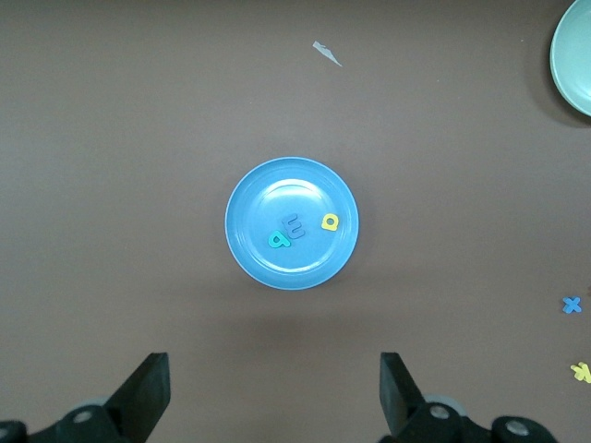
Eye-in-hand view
**Question:** I'm wondering whether the blue plate near (292, 217) is less wide than 300 millimetres.
**Answer:** yes

**Question:** Give me the depth of the blue plate near (292, 217). Use millimeters.
**Answer:** 548 millimetres

